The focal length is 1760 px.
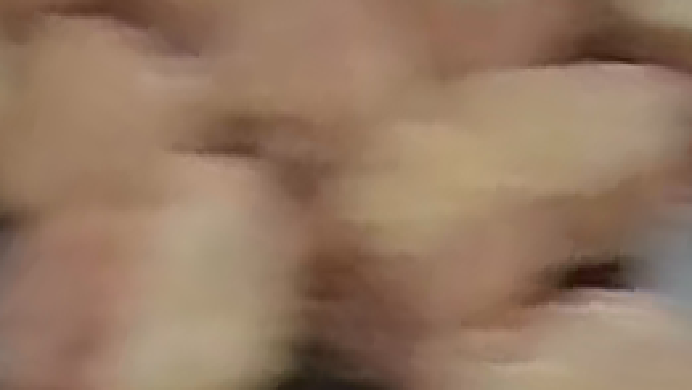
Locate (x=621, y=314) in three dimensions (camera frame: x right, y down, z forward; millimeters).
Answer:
(109, 47, 711)

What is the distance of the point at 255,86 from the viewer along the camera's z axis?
0.876 m

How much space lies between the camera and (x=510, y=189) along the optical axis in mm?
814

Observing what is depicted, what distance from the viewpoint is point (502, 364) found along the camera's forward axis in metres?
0.691

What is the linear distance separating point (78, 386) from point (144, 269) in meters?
0.058

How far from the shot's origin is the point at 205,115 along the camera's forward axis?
90.9 centimetres

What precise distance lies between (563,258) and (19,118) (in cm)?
33.2

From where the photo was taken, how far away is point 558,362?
0.690 metres

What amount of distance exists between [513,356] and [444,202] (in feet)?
0.330

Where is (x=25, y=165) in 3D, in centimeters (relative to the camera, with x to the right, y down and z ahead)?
(-18.8, -1.7, 101.9)

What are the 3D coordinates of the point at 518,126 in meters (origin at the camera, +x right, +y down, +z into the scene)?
(0.080, -0.032, 0.829)

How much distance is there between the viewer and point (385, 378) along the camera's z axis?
2.591 feet

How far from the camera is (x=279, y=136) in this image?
0.835 meters

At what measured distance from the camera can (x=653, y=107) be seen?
2.929 ft

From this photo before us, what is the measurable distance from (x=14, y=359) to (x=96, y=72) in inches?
8.97

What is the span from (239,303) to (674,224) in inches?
10.30

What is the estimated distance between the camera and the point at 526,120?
834mm

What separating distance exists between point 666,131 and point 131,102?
277 millimetres
